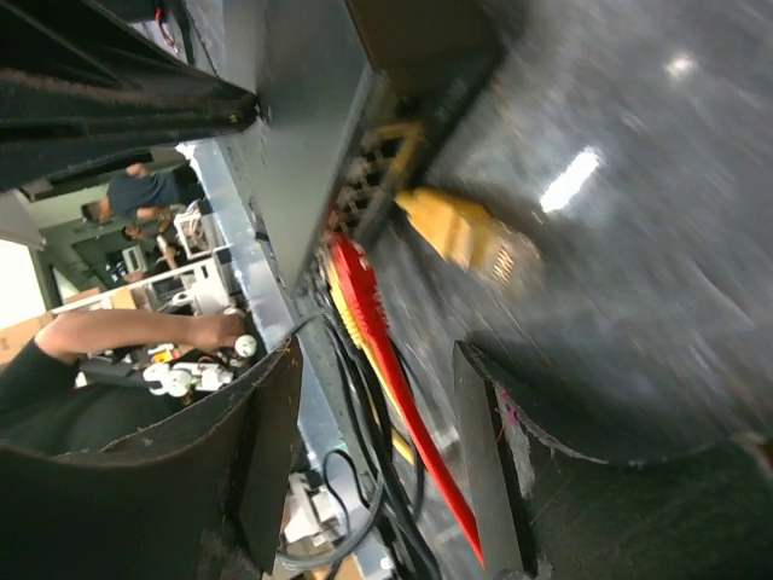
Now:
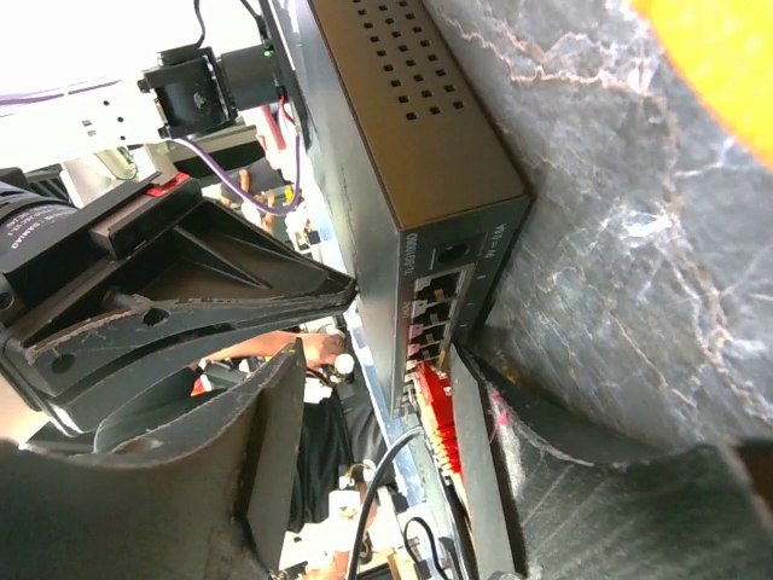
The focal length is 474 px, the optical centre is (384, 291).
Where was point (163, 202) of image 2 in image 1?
out of view
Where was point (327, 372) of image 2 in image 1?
[227, 356]
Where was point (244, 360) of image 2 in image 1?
[128, 353]
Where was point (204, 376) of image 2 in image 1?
[81, 372]
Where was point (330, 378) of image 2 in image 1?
[230, 362]
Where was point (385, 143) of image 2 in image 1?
out of view
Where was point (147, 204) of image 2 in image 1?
out of view
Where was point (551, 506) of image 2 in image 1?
on the gripper
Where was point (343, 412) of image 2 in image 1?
hidden
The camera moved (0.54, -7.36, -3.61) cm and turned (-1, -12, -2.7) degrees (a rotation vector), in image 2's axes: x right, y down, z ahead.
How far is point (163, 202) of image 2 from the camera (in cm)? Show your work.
Match in image 1: out of view, so can't triangulate
Depth ≈ 19.9 cm
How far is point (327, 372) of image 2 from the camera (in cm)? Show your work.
Match in image 1: (227, 356)
Lens distortion: small
With the camera's turn undone = (227, 356) rotated by (1, 12, 2.7) degrees = (329, 340)
Parallax in y = 340 - 372 = -32 px
Pixels from centre = 340 - 291 = 49 px
Depth = (focal length * move down - pixels from centre * move ahead) / parallax = (474 * (-7.36) - 49 * (-3.61)) / (-32) = (-3488.64 - (-176.89)) / (-32) = -3311.75 / (-32) = 103.5 cm
